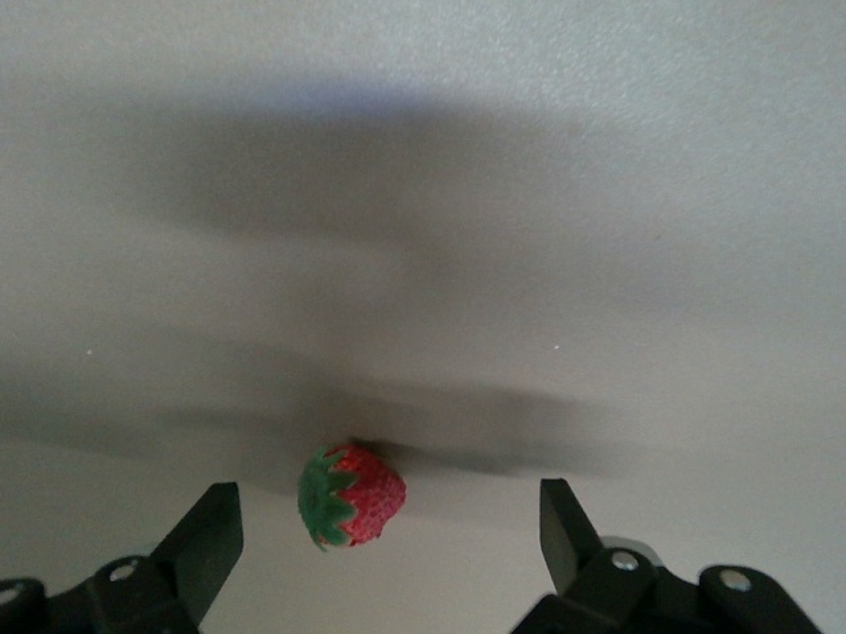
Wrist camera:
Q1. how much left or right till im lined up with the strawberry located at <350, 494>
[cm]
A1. The left/right gap between the gripper fingers and the strawberry located at <350, 494> measures 1.2cm to the left.

